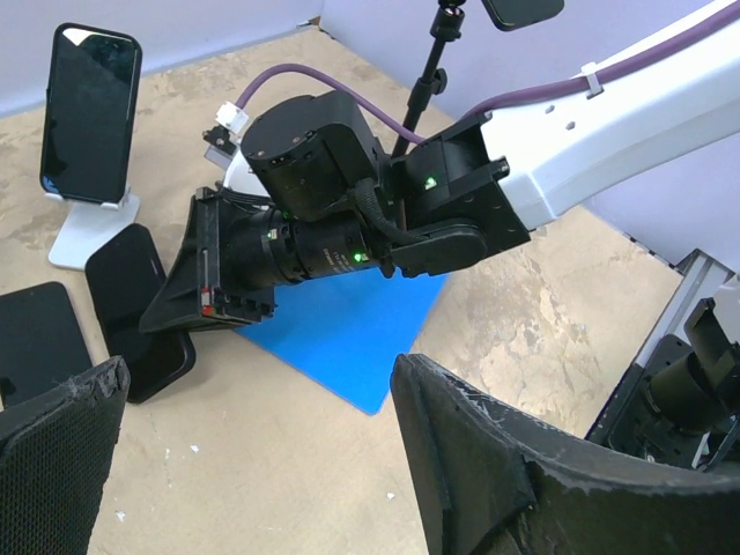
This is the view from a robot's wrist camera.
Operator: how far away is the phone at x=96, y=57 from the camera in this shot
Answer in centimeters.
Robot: About 43.1 cm.
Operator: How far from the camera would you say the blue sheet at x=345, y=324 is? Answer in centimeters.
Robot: About 50.0 cm.
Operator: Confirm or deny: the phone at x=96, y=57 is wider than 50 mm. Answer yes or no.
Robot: Yes.
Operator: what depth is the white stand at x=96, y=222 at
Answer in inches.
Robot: About 20.2 in.
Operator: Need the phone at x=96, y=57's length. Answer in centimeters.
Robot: About 14.9 cm.
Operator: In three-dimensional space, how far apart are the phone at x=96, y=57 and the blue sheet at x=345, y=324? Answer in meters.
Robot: About 0.335 m.
